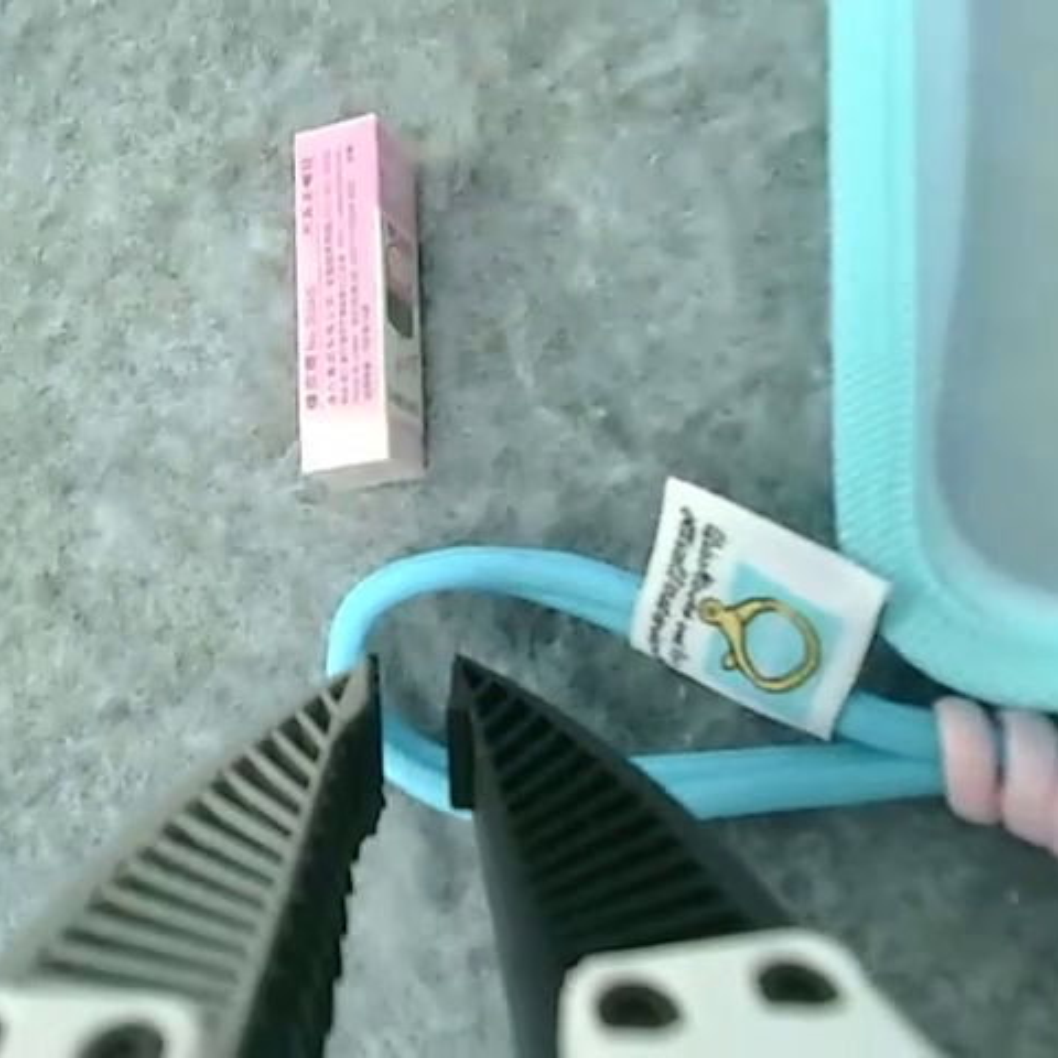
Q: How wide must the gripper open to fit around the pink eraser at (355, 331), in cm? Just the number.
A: 2.0
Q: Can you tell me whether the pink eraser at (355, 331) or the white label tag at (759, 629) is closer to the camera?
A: white label tag
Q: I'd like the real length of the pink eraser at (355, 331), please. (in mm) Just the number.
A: 57
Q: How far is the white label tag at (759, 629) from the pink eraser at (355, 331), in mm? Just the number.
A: 73
